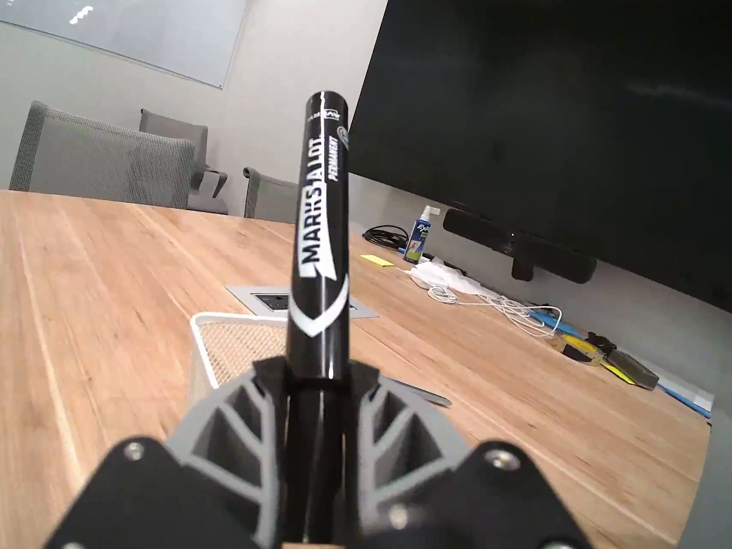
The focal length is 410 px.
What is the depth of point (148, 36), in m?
2.324
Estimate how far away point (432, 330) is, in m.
0.737
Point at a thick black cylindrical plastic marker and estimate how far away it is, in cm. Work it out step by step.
Pixel: (316, 296)
Edge pixels: (288, 316), (348, 317)
Size in the image = sqrt((348 - 288)**2 + (317 - 316)**2) = 60 px
Physical size ~ 1.6 cm
Distance from the camera = focal length * physical size / size in the image = 410 * 1.6 / 60 = 10.9 cm
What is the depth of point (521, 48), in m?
1.162
